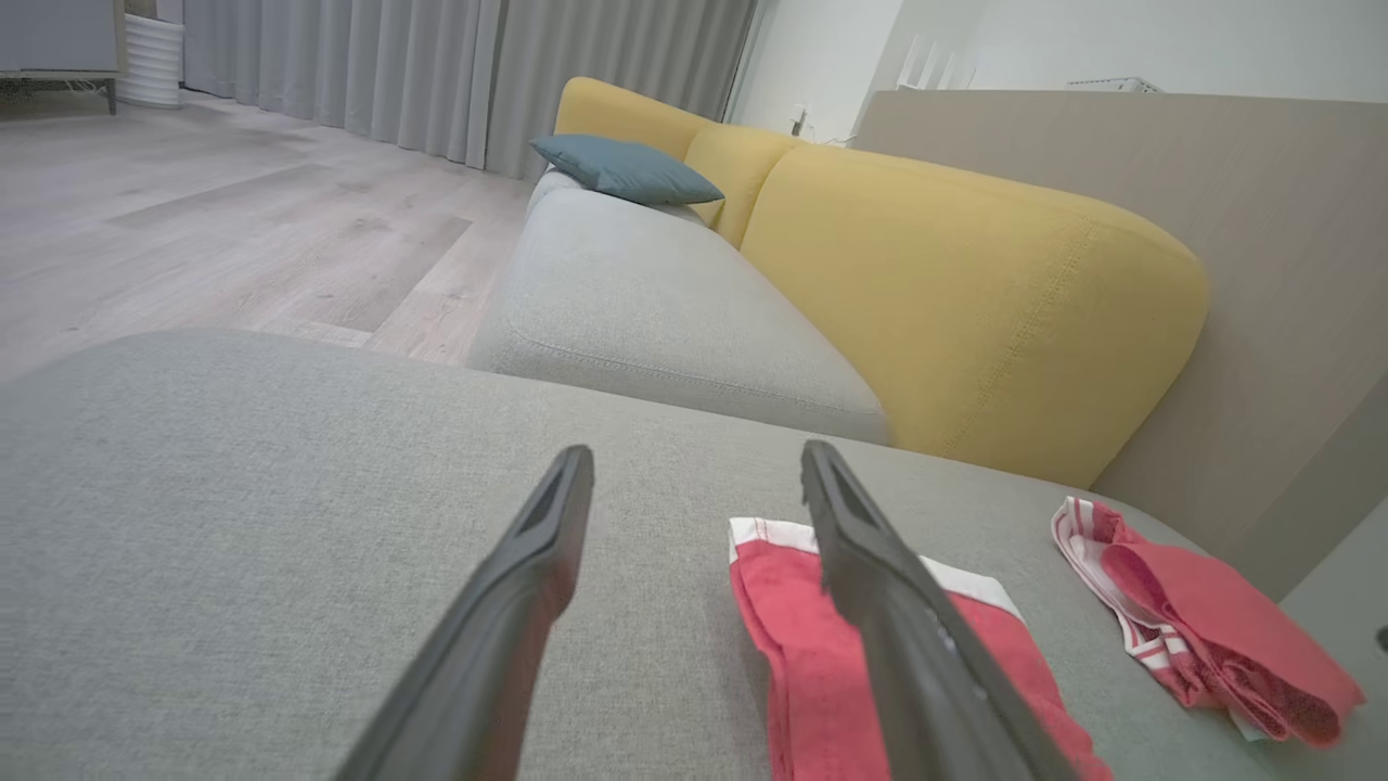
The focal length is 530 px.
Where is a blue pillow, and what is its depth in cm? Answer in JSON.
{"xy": [624, 169], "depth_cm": 158.8}
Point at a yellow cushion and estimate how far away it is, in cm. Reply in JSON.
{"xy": [1010, 302], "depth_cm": 65.9}
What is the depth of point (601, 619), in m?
0.241
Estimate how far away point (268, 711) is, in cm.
17.2
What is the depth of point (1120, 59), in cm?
118.4
